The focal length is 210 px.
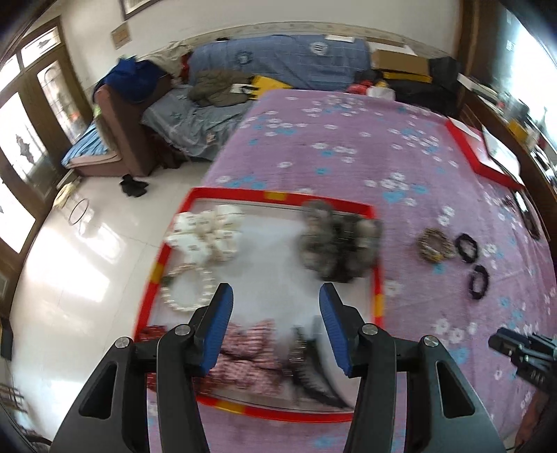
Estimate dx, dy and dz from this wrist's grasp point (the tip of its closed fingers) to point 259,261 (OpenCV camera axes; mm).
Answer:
(-21, 1, 129)

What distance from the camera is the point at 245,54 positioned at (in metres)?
1.20

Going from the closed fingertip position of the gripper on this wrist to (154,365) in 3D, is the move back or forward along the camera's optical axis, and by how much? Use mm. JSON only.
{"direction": "back", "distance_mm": 67}

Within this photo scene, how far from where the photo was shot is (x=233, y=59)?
123.8cm

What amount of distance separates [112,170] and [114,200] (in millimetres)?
331

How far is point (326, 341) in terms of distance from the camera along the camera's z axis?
0.21 m

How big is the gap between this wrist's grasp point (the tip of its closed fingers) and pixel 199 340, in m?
0.06

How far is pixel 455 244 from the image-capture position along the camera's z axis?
10.15 inches

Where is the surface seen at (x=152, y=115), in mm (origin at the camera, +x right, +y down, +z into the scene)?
(-904, -851, 1189)

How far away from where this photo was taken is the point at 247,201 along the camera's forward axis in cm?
30.6

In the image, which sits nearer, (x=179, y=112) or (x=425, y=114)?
(x=425, y=114)

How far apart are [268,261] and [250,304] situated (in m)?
0.06

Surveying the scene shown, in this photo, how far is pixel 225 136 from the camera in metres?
1.19

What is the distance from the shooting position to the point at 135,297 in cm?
105.6

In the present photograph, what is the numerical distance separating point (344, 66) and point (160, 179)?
1680 millimetres

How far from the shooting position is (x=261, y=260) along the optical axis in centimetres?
26.0

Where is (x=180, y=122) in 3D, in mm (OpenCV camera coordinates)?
(-675, -772, 1240)

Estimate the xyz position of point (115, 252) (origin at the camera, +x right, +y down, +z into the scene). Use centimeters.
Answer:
(-118.8, 14.6, 124.3)

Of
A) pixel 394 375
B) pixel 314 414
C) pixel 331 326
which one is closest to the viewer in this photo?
pixel 394 375

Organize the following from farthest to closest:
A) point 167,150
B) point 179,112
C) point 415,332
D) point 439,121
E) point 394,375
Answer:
point 167,150
point 179,112
point 439,121
point 415,332
point 394,375

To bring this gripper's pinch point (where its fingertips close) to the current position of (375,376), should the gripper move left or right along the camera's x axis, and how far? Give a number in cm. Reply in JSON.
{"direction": "right", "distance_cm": 3.1}

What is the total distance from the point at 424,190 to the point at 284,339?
0.35 meters

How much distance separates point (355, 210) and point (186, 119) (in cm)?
142.6

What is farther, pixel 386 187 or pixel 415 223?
pixel 386 187

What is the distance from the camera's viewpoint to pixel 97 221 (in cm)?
143.7

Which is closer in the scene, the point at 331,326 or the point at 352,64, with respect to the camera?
the point at 331,326

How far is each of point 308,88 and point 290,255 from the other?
58.51 inches
